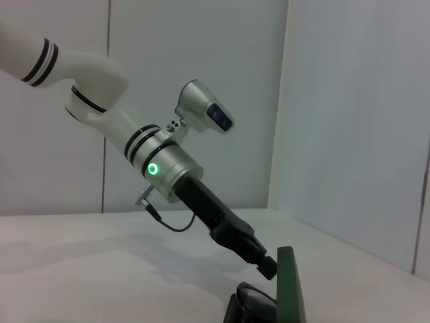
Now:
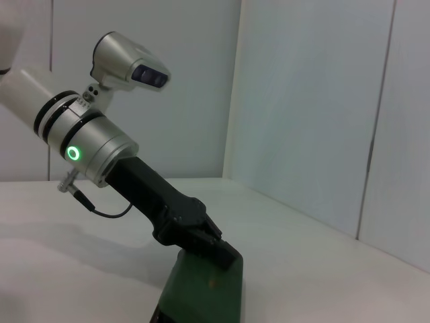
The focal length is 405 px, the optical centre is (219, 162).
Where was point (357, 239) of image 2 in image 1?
[412, 273]
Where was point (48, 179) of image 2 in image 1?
[102, 211]
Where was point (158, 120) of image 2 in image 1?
[204, 153]
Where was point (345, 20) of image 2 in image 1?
[391, 52]
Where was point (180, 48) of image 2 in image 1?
[225, 84]
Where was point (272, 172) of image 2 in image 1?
[319, 203]
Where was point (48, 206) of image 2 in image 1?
[104, 238]
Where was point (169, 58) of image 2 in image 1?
[214, 93]
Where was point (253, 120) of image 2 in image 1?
[298, 151]
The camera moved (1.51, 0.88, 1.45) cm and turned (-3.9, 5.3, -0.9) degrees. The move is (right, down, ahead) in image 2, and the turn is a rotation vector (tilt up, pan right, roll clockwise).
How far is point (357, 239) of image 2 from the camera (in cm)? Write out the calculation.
In image 1: (412, 273)
Lens distortion: small
With the camera's turn undone = (412, 273) rotated by (3.9, -5.3, 0.9) degrees = (364, 243)
Parallax in x = 364 - 357 = 7 px, too small to triangulate
Depth ≈ 63.9 cm
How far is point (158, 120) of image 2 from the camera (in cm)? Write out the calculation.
In image 1: (204, 153)
Lens distortion: small
With the camera's turn undone = (204, 153) rotated by (3.9, -5.3, 0.9) degrees = (166, 125)
Parallax in x = 166 - 158 = 8 px, too small to triangulate
Depth ≈ 86.9 cm
